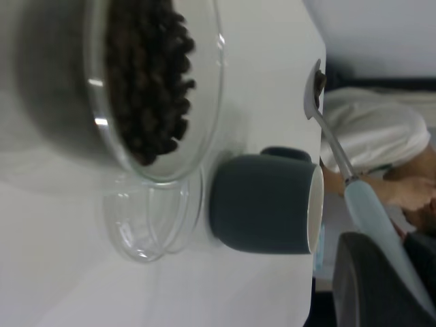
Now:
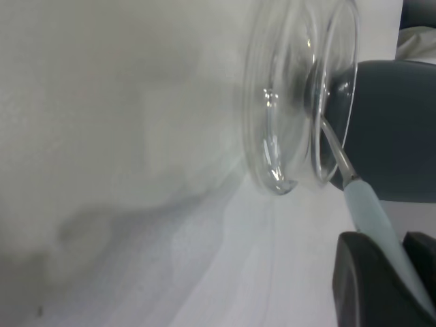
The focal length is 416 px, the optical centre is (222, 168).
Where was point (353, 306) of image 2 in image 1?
on the gripper
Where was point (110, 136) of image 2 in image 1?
[18, 263]
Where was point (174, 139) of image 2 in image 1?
[63, 253]
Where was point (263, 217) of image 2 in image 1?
[154, 283]
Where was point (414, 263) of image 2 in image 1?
on the gripper
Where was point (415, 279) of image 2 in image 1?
on the gripper
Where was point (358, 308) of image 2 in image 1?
on the gripper
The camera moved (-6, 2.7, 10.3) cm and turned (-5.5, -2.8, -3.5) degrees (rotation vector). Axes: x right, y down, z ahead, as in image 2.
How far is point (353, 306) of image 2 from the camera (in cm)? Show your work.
Match in image 1: it moves with the camera, so can't triangulate
Depth by eye ~ 9.0 cm
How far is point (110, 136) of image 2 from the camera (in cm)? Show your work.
Match in image 1: (18, 263)
Lens distortion: small
With the camera's turn undone = (18, 263) rotated by (5.5, 2.8, 3.5) degrees = (42, 209)
Disparity in y = 209 - 136 = 73 px
Pixels from centre = 209 - 168 = 41 px
Depth = (focal length * move down - pixels from centre * move ahead) / disparity = (416 * 2.7 - 41 * 10.3) / 73 = (1123.2 - 422.3) / 73 = 700.9 / 73 = 9.6 cm
